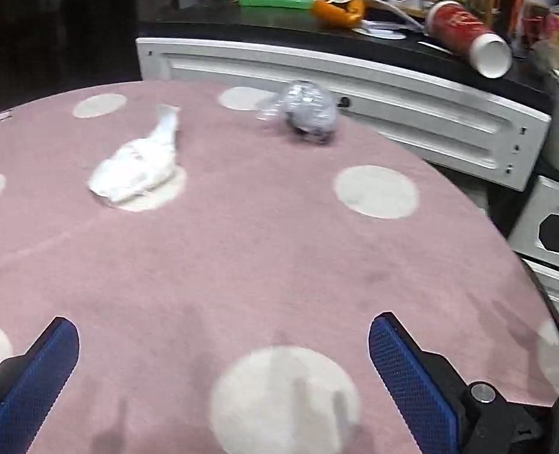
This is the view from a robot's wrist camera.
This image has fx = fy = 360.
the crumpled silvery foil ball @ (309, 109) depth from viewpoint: 0.31 m
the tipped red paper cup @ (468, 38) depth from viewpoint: 0.42 m
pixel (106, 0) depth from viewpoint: 0.94 m
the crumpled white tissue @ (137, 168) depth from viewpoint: 0.27 m
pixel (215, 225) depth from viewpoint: 0.25 m
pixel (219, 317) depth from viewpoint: 0.20 m
